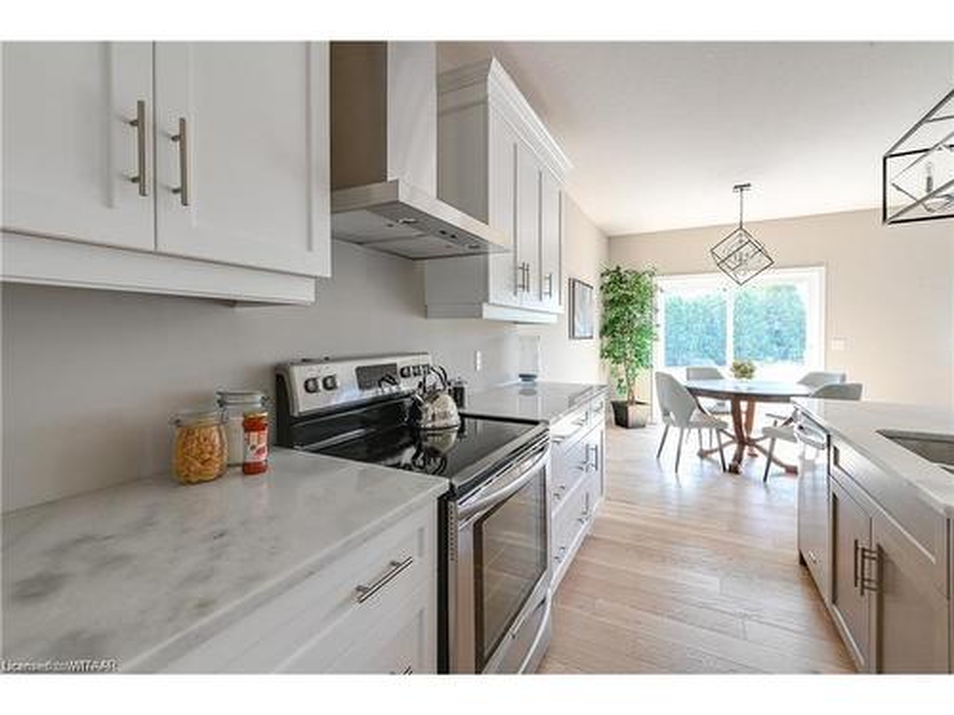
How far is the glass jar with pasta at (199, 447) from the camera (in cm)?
98.8
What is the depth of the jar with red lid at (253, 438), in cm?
106.1
